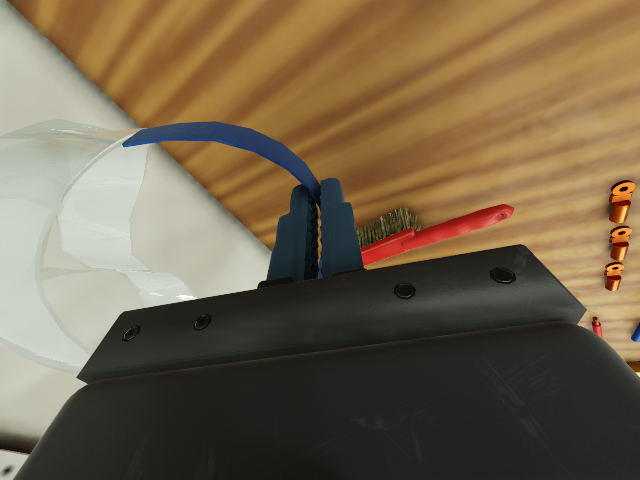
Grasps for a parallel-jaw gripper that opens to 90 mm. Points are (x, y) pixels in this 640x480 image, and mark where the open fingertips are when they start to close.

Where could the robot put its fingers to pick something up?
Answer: [[613, 224], [626, 172]]

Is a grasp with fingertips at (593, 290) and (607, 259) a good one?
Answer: No

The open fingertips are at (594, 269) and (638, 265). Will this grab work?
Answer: No

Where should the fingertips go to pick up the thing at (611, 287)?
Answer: [[599, 277], [628, 273]]

